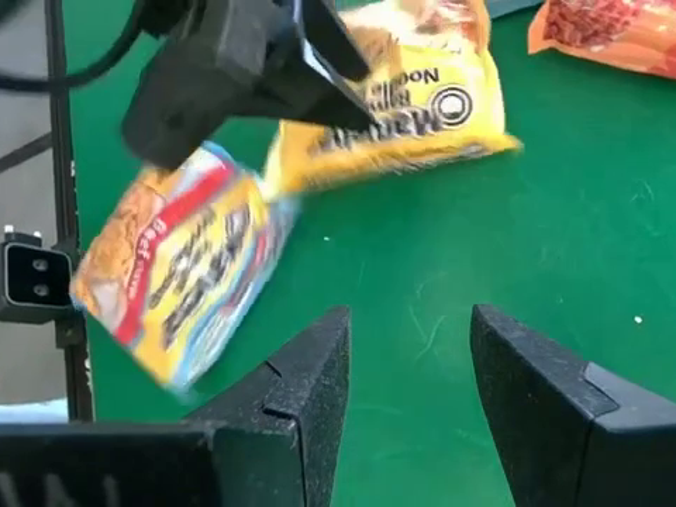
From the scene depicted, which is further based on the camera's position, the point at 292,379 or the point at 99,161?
the point at 99,161

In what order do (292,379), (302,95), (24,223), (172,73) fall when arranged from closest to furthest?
(292,379)
(172,73)
(302,95)
(24,223)

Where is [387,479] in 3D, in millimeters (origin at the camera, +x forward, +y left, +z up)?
(238, -26, -118)

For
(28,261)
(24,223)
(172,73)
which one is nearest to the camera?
(172,73)

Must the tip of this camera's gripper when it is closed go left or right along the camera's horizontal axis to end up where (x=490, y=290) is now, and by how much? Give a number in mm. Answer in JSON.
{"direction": "right", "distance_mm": 62}

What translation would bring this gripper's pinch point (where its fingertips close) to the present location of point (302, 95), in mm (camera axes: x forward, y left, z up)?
(101, 36, 90)

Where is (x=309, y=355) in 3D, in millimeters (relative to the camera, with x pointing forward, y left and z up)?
(78, 5, -17)

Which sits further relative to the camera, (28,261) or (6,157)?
(6,157)

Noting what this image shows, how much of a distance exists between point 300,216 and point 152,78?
0.500 feet

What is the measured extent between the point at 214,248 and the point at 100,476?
246mm

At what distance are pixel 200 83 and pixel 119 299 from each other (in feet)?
0.61

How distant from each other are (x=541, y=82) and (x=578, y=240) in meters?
0.10

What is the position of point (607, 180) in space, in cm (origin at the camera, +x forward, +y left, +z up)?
(23.0, -14.2, 3.8)

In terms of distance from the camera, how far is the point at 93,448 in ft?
0.12

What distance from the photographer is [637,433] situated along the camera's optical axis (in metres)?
0.05

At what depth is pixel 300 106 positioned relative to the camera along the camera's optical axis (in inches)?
8.42

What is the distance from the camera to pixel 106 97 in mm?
384

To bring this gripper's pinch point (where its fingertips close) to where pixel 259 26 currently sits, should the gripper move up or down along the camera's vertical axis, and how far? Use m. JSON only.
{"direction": "up", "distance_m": 0.092}

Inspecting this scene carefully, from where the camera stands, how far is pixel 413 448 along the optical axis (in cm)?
23.7

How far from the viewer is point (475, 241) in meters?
0.25

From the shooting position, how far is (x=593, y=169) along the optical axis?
234mm

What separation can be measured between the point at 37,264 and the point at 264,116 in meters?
0.21

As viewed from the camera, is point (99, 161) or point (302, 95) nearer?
point (302, 95)

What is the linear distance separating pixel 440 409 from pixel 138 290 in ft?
0.61

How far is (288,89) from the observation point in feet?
0.67

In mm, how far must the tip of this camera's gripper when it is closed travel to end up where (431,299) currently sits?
147

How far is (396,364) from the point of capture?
9.86 inches
